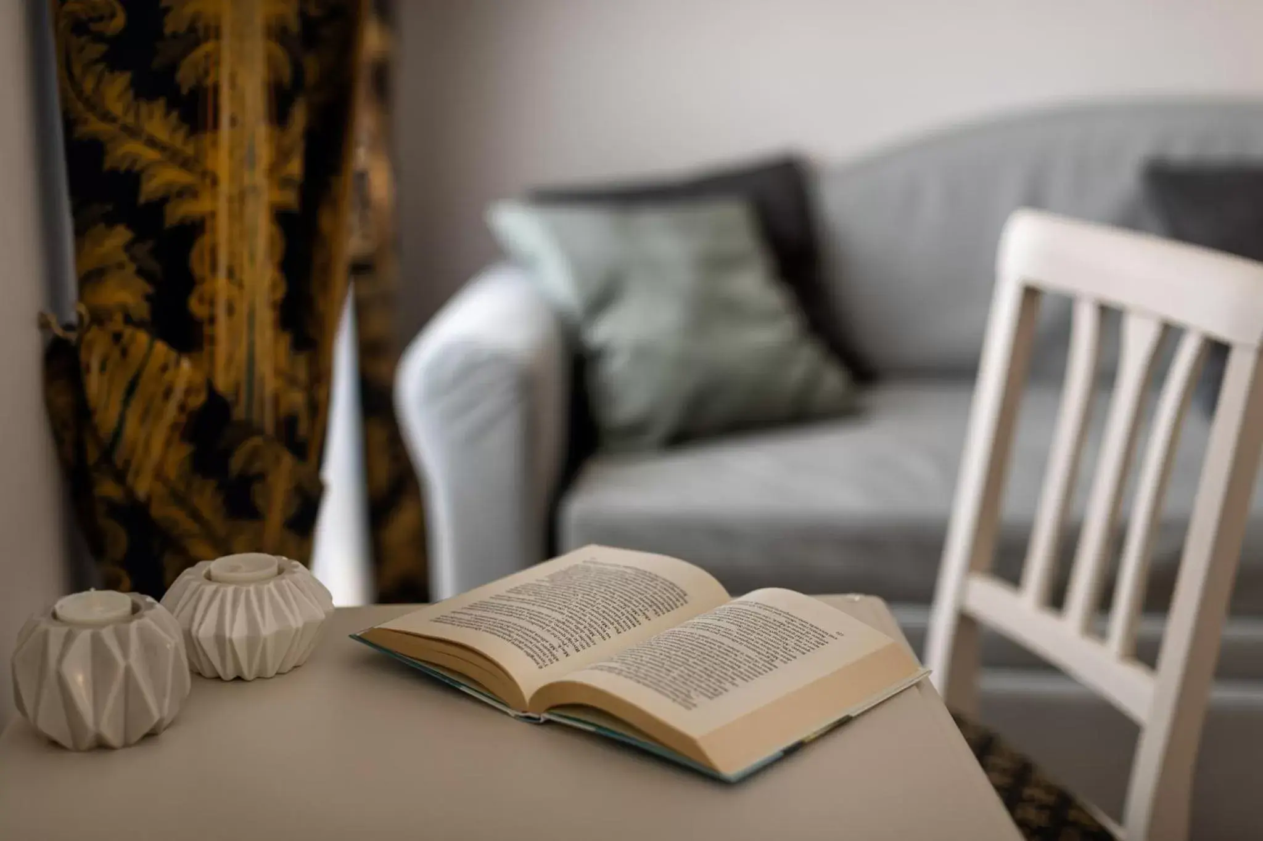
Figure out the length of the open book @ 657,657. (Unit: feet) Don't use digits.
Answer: one foot
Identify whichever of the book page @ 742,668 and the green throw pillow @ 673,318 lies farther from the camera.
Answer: the green throw pillow
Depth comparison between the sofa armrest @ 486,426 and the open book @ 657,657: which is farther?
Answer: the sofa armrest
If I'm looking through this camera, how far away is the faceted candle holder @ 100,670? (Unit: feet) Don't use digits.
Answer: four feet
